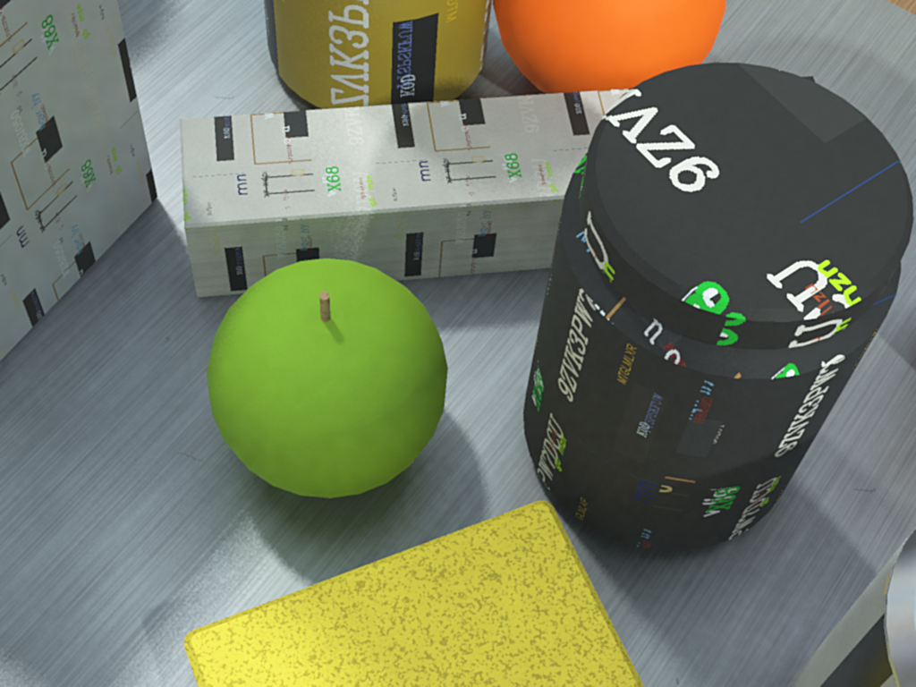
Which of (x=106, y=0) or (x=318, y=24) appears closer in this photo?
(x=106, y=0)

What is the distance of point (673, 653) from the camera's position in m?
0.369

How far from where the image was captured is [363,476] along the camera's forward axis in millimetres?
356

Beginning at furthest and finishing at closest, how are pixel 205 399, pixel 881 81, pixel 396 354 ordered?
pixel 881 81 > pixel 205 399 > pixel 396 354

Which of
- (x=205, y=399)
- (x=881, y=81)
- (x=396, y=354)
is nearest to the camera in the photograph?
(x=396, y=354)

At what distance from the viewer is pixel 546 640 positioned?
0.342 meters

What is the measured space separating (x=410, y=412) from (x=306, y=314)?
0.037 m

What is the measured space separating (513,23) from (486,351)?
0.106 metres

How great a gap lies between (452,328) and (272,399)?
90mm

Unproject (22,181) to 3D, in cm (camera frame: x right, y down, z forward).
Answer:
(-11.7, -4.4, 37.0)

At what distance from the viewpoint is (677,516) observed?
0.360 metres

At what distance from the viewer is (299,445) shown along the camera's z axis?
0.347 m

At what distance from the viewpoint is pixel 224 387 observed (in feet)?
1.160

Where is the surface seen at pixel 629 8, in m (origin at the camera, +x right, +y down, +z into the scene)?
(0.052, -0.102, 0.416)

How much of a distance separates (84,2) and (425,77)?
12.3 centimetres

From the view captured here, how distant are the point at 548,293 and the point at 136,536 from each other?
0.134 meters

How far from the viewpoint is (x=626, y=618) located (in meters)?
0.374

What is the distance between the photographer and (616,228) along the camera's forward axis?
11.60 inches

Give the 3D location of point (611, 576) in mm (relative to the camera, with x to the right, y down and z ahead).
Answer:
(42, 65, 380)

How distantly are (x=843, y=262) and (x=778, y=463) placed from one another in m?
0.071

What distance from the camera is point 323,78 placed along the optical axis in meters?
0.444

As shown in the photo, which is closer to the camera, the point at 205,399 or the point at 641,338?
the point at 641,338

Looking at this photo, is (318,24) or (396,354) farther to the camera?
(318,24)
